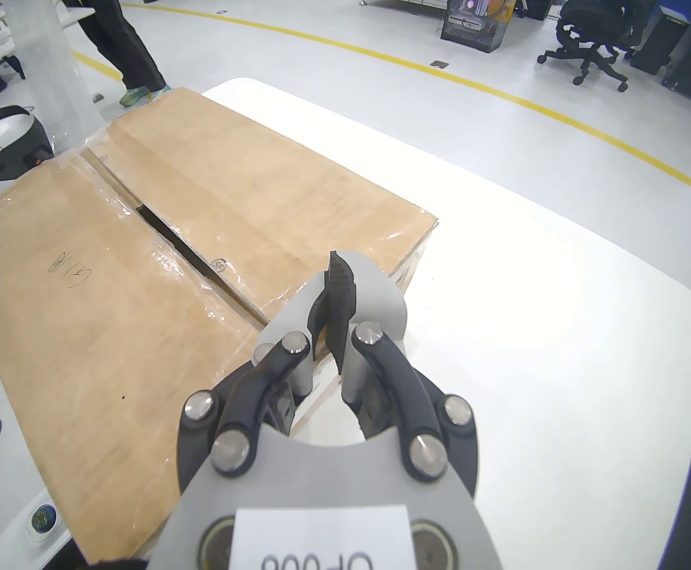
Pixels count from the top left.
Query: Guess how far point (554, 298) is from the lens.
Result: 29 cm
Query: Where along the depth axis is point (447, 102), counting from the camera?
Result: 159 cm
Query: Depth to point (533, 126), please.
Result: 144 cm
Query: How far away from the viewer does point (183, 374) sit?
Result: 12 cm
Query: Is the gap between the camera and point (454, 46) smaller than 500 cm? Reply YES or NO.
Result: YES
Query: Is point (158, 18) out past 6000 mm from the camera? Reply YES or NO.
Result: NO
